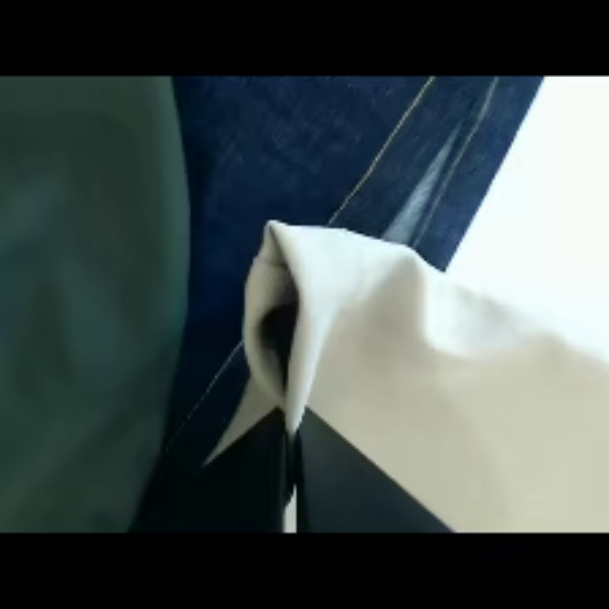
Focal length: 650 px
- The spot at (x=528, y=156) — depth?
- approx. 17.4 cm
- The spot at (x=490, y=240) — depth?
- approx. 17.8 cm
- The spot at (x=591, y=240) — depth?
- approx. 18.4 cm
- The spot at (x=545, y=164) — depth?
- approx. 17.6 cm
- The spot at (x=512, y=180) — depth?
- approx. 17.5 cm
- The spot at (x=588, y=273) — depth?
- approx. 18.6 cm
